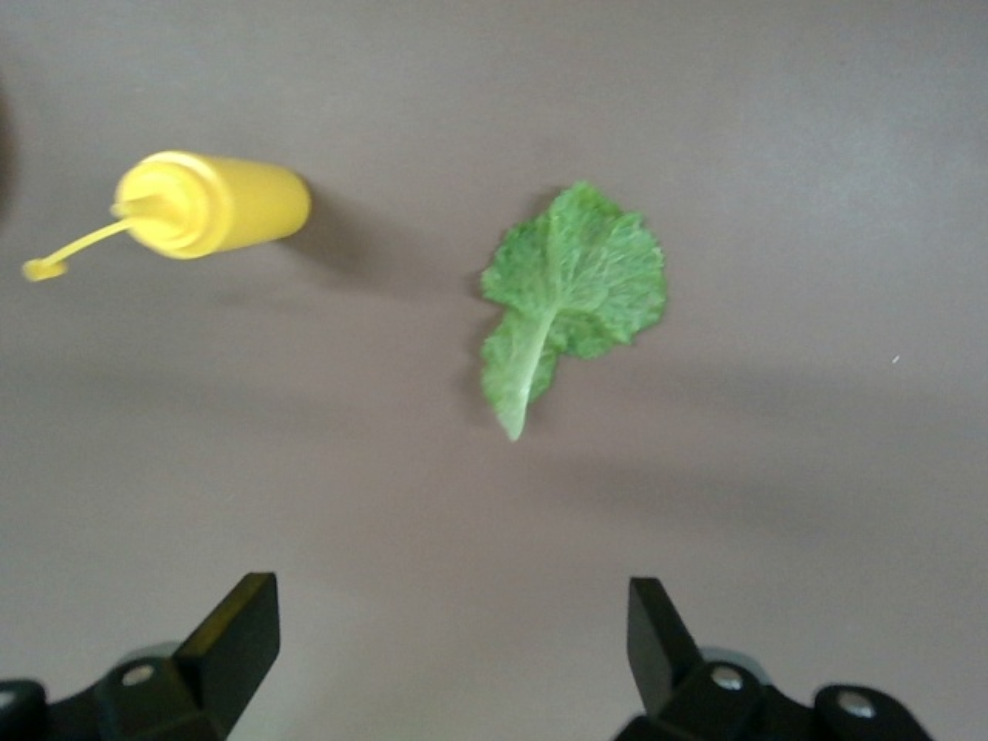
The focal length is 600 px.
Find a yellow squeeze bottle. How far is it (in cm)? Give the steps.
Position in the image: (187, 204)
Opposite edges: (155, 154), (170, 257)
Apparent size = √((170 − 155)² + (257 − 154)²) = 104 px
Actual size ≈ 4.5 cm
Distance from the camera = focal length × actual size / apparent size = 600 × 4.5 / 104 = 26.0 cm
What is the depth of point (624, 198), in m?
0.41
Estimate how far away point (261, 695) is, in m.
0.53
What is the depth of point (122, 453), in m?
0.46
